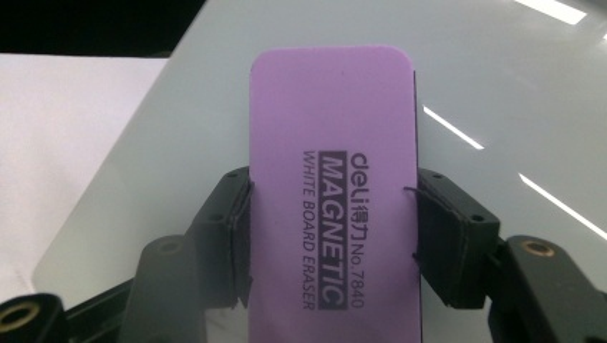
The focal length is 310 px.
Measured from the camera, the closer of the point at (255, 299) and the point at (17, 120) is the point at (255, 299).
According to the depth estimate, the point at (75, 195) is 27 centimeters from the camera.
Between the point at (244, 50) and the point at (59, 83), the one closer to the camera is the point at (244, 50).
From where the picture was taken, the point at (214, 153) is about 16 centimeters away.
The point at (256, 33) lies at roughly 16 centimeters from the camera.
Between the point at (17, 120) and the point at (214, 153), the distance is 28 centimeters.
